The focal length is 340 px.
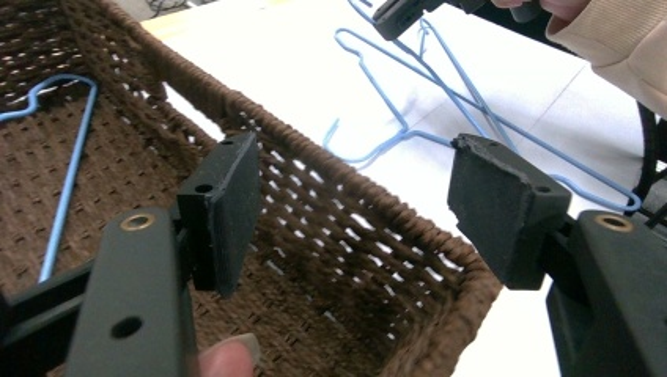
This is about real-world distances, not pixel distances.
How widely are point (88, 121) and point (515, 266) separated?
343 millimetres

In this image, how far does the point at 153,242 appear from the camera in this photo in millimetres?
68

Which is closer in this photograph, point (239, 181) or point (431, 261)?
point (239, 181)

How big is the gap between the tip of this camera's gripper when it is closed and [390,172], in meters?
0.21

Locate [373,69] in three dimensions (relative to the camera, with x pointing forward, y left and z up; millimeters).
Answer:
(420, -49, 147)

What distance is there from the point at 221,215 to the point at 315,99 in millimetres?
307

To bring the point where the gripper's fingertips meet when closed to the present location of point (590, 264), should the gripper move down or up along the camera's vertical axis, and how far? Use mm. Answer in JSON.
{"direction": "down", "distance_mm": 19}

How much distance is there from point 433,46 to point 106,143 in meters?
0.42

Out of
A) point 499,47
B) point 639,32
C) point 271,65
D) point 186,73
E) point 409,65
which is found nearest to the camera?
point 186,73

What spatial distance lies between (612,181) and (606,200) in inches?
1.20

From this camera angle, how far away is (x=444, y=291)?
0.433 feet

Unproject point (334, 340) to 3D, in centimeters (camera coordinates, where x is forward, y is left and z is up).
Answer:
(20.6, 0.0, -9.2)

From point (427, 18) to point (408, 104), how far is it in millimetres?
239

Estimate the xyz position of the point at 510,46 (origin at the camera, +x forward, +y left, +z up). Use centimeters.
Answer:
(50.4, -26.3, 21.2)

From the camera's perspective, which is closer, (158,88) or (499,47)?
(158,88)

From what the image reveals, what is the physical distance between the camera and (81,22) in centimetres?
26.9

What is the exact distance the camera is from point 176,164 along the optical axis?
27.4 cm

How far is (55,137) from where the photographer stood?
28.4 centimetres

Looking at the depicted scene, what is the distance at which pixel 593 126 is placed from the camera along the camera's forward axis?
0.39 metres

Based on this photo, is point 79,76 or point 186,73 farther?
point 79,76

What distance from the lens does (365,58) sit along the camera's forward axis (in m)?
0.43

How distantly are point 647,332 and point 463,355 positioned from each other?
0.19 meters

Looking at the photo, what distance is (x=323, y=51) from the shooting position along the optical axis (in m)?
0.43

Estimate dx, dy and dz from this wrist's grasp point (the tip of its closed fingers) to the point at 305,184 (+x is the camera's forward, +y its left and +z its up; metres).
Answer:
(0.058, 0.018, -0.003)

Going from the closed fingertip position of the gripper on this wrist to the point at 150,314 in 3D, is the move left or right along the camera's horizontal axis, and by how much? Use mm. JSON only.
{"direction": "left", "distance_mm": 33}

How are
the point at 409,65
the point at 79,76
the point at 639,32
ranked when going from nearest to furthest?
the point at 639,32
the point at 79,76
the point at 409,65

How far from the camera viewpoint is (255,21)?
18.30 inches
